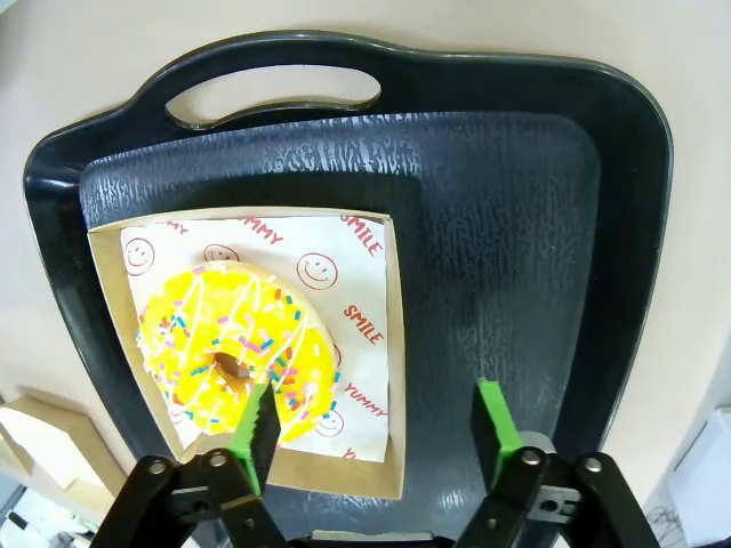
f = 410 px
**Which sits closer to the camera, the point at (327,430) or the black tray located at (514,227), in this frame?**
The black tray located at (514,227).

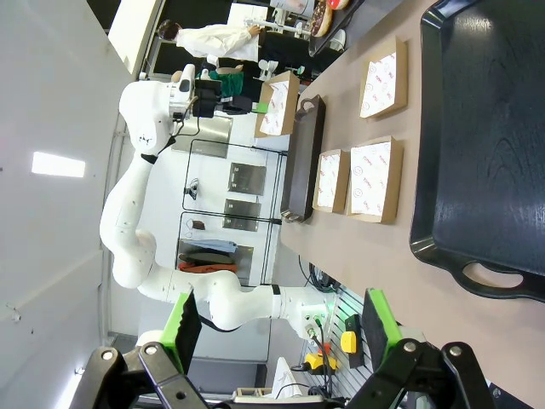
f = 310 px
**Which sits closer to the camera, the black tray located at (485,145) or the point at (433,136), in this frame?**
The black tray located at (485,145).

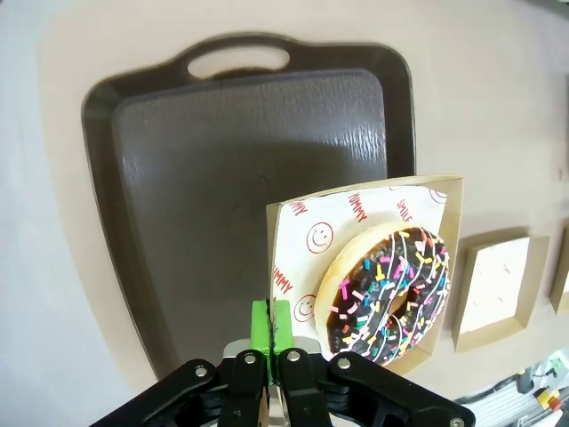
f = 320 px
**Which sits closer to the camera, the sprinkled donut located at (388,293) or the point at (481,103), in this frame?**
The sprinkled donut located at (388,293).

